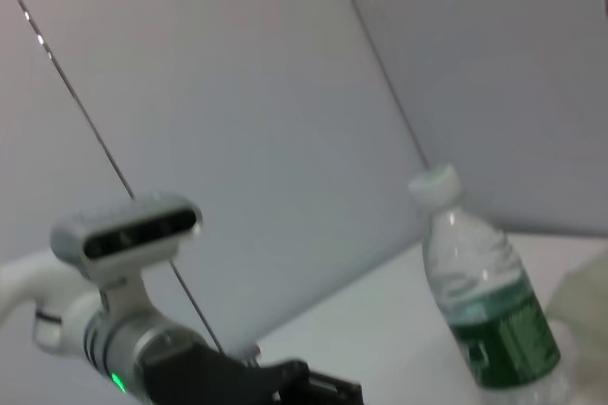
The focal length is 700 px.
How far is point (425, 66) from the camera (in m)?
0.797
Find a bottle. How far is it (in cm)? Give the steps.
Position in the image: (477, 278)
Endpoints: (442, 312), (526, 276)
Size in pixels = sqrt((526 - 442)^2 + (312 - 276)^2) = 91 px
True size: about 5.7 cm
Distance = focal length * true size / size in pixels = 700 * 5.7 / 91 = 43.8 cm
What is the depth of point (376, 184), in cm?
92.3
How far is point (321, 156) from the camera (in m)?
0.894
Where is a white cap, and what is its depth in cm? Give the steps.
Position in the image: (435, 190)
Endpoints: (415, 200), (458, 178)
Size in pixels = sqrt((458 - 415)^2 + (200 - 178)^2) = 48 px
True size: about 2.9 cm
Distance = focal length * true size / size in pixels = 700 * 2.9 / 48 = 42.3 cm
